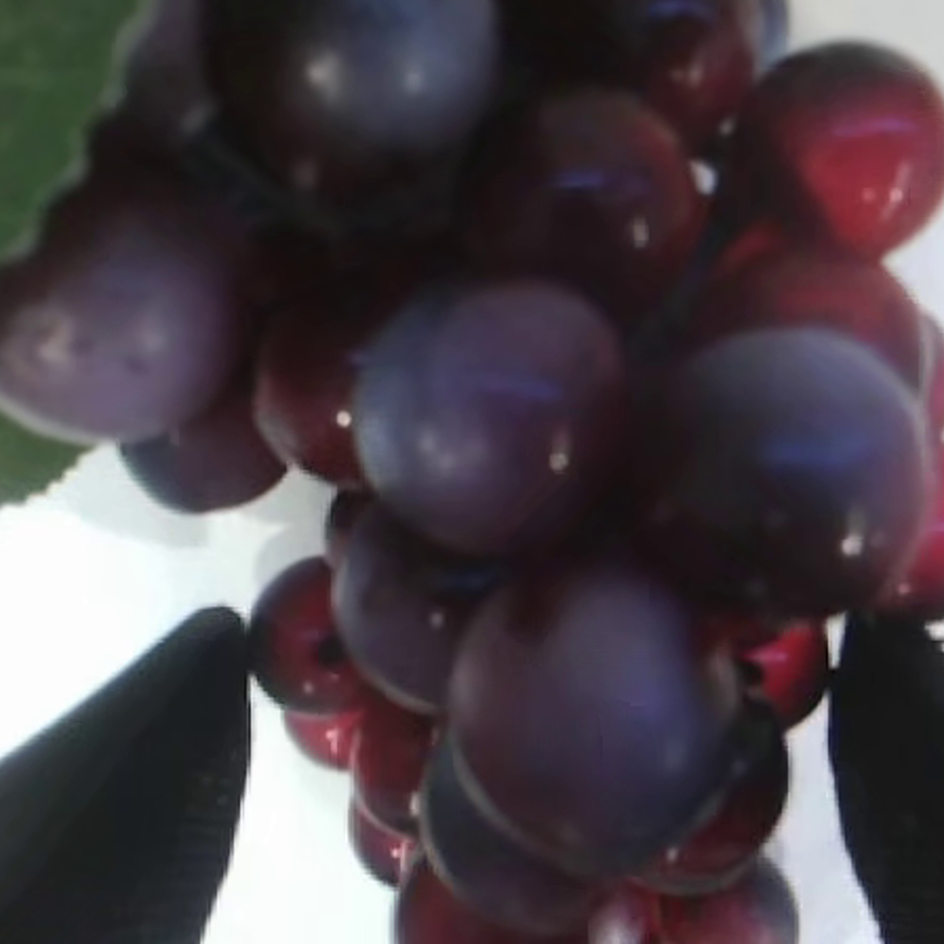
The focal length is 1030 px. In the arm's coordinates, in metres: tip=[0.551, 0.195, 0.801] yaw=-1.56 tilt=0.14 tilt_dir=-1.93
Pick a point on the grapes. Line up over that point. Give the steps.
Grapes: pixel (542, 481)
Where the gripper would land: (508, 523)
Error right in the picture: about -0.006 m (measured parallel to the ground, though from here the point appears right of the landing spot)
Error up in the picture: about 0.045 m
Picture right, in the arm's axes = (cos(yaw), sin(yaw)) = (cos(-1.56), sin(-1.56)) = (0.011, -1.000)
Picture up, in the arm's axes = (-sin(yaw), cos(yaw)) = (1.000, 0.011)
Move = error right * picture right + error up * picture up = -0.006 * (0.011, -1.000) + 0.045 * (1.000, 0.011) = (0.045, 0.006) m
New position = tip + move = (0.551, 0.195) + (0.045, 0.006) = (0.596, 0.201) m
Distance to move = sqrt(0.045^2 + 0.006^2) = 0.045 m
Lined up already (within 0.02 m)? 0.045 >= 0.02, so no
